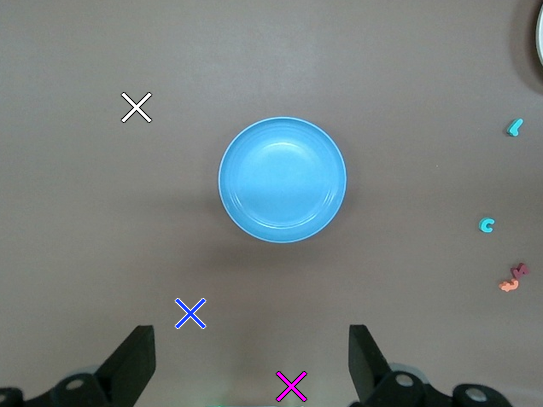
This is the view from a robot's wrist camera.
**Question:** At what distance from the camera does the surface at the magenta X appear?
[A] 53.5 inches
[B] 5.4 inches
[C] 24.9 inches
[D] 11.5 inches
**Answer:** [C] 24.9 inches

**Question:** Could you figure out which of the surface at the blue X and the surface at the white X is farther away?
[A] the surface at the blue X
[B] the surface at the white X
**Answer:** [A] the surface at the blue X

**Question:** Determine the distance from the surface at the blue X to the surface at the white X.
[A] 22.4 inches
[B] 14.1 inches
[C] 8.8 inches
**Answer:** [B] 14.1 inches

